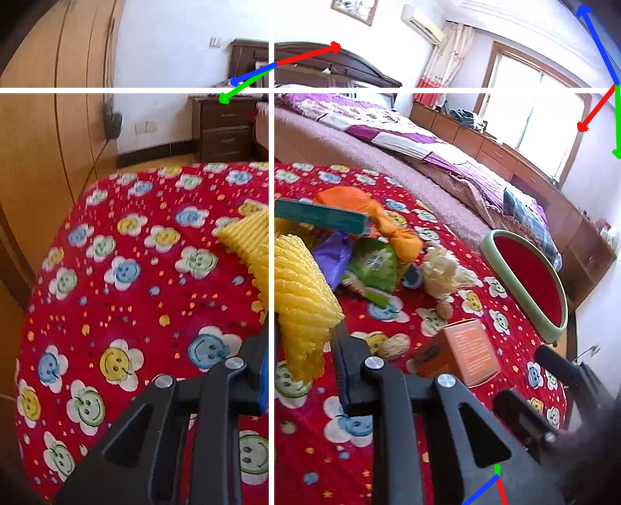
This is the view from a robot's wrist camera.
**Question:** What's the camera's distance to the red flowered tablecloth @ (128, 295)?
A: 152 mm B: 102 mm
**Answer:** A

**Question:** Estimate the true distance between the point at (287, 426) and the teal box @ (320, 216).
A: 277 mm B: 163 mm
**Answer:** B

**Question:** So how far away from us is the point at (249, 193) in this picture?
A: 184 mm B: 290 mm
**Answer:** B

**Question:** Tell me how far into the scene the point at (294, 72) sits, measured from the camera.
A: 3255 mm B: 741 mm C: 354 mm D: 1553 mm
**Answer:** D

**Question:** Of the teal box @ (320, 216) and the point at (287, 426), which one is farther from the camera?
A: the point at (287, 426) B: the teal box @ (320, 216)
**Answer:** B

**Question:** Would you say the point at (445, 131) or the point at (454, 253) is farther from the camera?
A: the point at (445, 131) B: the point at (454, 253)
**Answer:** A

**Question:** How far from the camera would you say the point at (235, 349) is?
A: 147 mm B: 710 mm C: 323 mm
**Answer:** A

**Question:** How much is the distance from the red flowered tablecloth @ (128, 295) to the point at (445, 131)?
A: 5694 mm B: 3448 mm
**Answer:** B

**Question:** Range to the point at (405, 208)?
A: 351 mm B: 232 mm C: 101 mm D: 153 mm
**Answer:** A

